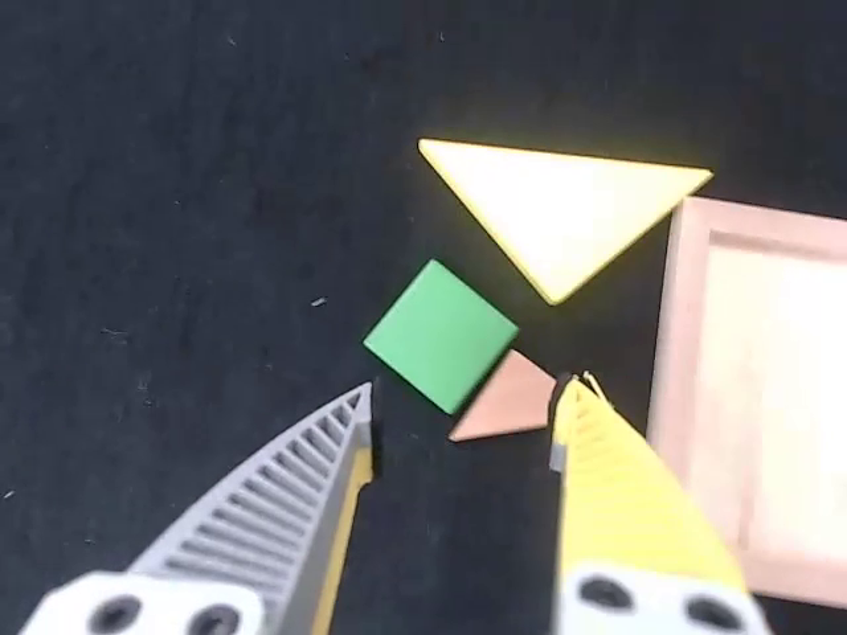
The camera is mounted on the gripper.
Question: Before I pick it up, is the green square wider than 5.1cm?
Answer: no

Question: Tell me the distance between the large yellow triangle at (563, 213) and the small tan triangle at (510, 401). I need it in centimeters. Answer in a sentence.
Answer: The actual distance between the large yellow triangle at (563, 213) and the small tan triangle at (510, 401) is close to 6.2cm.

